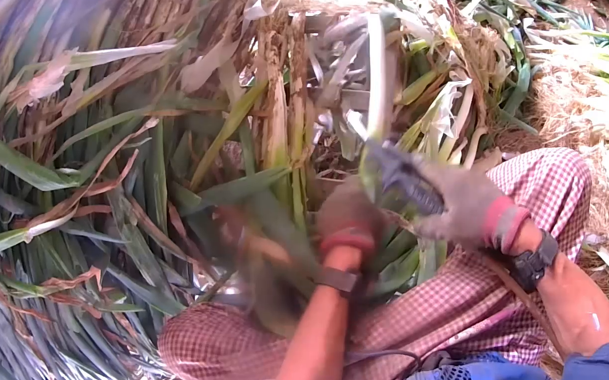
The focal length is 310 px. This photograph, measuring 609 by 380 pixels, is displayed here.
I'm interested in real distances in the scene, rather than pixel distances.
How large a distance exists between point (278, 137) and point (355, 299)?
29.6 centimetres

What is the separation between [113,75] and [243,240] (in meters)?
0.368

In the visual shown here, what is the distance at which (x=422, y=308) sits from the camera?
13.21 inches

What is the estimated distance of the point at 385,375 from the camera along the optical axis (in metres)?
0.311

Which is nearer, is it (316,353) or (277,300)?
(316,353)

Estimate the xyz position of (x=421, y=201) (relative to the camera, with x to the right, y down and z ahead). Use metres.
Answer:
(0.138, 0.012, 0.342)

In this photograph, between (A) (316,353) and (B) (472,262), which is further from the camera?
(B) (472,262)

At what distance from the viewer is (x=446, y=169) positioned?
324 millimetres

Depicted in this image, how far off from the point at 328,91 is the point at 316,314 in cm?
39.8

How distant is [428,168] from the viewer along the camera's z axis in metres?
0.339

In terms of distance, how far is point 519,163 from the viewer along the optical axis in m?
0.411

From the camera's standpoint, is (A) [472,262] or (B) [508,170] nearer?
(A) [472,262]

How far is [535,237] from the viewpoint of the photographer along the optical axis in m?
0.248

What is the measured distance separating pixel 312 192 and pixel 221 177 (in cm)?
17.4

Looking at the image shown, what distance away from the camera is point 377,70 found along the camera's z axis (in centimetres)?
50.4

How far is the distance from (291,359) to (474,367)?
200 millimetres

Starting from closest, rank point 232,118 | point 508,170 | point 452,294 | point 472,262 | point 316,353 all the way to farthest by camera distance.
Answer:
point 316,353 → point 452,294 → point 472,262 → point 508,170 → point 232,118

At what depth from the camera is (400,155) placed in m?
0.381

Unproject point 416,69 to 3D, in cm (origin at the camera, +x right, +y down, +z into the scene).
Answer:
(24.9, -27.9, 62.4)

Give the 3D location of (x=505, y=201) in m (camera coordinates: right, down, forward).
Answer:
(0.218, 0.008, 0.279)

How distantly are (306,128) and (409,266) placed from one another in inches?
12.07

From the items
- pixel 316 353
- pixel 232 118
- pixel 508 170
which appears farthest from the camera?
pixel 232 118

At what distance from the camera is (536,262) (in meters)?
0.245
